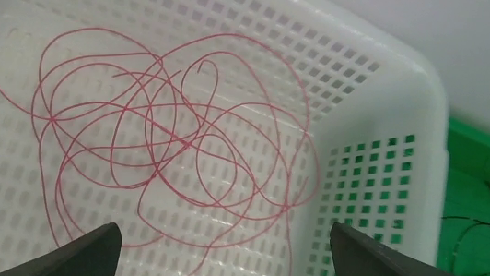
Sharing only one half of the picture, left or right, which half would mostly show the green tray at column 482, row 157?
Answer:
right
Hit the white basket at column 376, row 94 from its right side, as seen in the image: would it move toward the picture's middle?
Answer:
yes
If you stood behind the camera looking the way it points, which hand would be on the side of the green tray at column 482, row 157: right or left?
Answer:
right
